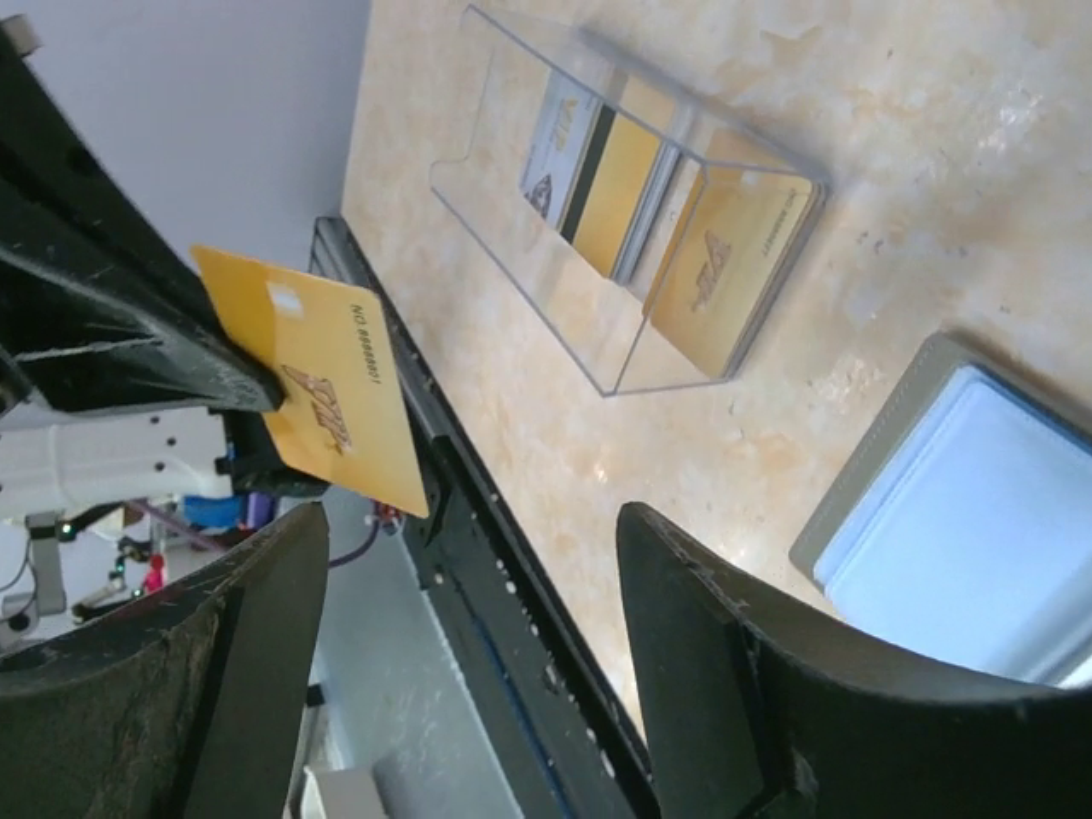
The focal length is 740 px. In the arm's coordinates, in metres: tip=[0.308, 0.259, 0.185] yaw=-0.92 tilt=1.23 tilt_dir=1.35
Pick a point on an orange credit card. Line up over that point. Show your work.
Orange credit card: at (314, 386)
Going straight down, the gripper lands at: (926, 465)
Offset right in the picture ≈ -0.063 m
Offset up in the picture ≈ 0.024 m
Picture right, in the arm's axes = (cos(yaw), sin(yaw)) = (cos(-0.92), sin(-0.92)) = (0.606, -0.796)
Picture up, in the arm's axes = (-sin(yaw), cos(yaw)) = (0.796, 0.606)
Move = offset right × picture right + offset up × picture up = -0.063 × (0.606, -0.796) + 0.024 × (0.796, 0.606) = (-0.019, 0.065) m
Goal = tip + move = (0.308, 0.259) + (-0.019, 0.065) = (0.289, 0.324) m
Length of the move = √((-0.019)² + 0.065²) = 0.068 m
Lined up before the move (within 0.02 m)? 0.068 ≥ 0.02, so no
